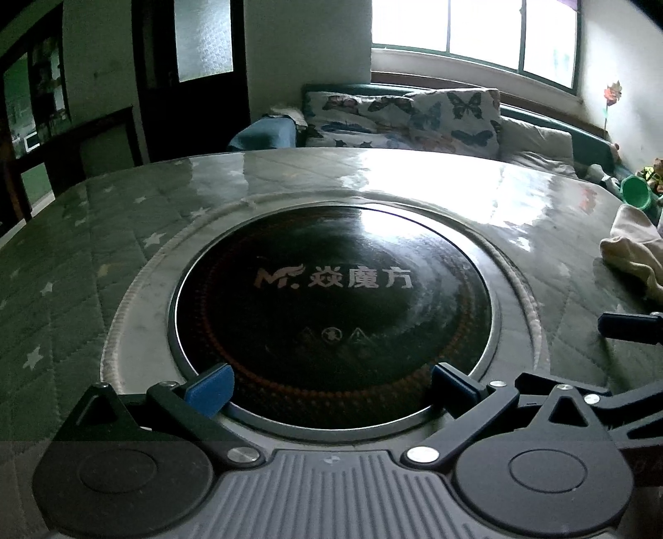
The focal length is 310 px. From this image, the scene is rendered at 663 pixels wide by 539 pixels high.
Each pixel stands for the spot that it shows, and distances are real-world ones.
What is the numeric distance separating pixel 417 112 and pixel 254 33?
1.145m

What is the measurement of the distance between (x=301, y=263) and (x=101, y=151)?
2.694 metres

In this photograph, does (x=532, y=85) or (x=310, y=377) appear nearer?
(x=310, y=377)

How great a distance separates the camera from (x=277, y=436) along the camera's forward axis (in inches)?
5.14

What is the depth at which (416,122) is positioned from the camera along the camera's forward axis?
147.6 cm

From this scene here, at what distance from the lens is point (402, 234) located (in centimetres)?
26.4

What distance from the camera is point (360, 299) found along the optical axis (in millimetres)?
201

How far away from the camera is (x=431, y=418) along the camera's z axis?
135mm

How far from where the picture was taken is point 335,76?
1563mm

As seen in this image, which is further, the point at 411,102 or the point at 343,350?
the point at 411,102

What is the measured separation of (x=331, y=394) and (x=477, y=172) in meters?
0.411

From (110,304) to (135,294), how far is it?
23 mm

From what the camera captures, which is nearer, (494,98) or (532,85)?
(494,98)

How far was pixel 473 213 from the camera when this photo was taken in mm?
295

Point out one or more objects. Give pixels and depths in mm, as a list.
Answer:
- glossy black round cooktop [332,299]: 201 mm

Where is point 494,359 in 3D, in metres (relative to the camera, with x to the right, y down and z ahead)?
(0.095, 0.041, 0.161)

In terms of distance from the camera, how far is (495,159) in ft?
5.002

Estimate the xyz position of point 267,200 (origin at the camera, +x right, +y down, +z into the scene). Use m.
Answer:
(-0.071, -0.097, 0.316)
